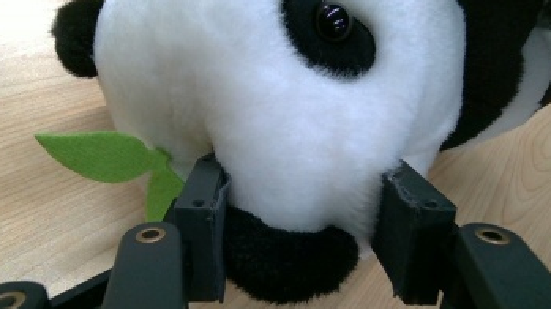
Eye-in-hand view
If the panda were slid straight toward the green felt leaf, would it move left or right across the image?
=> Left
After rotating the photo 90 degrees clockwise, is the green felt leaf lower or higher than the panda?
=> Higher
